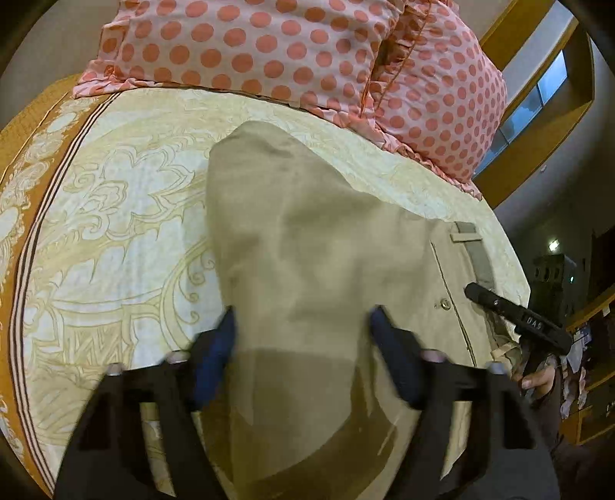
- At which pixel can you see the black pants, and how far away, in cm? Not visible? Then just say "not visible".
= not visible
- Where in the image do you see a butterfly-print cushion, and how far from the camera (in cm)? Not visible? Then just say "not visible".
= not visible
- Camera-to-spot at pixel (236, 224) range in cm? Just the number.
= 12.8
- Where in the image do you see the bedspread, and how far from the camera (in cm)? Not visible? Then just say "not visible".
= (115, 215), 11.7 cm
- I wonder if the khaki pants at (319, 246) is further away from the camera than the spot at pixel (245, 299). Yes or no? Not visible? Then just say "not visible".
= Yes
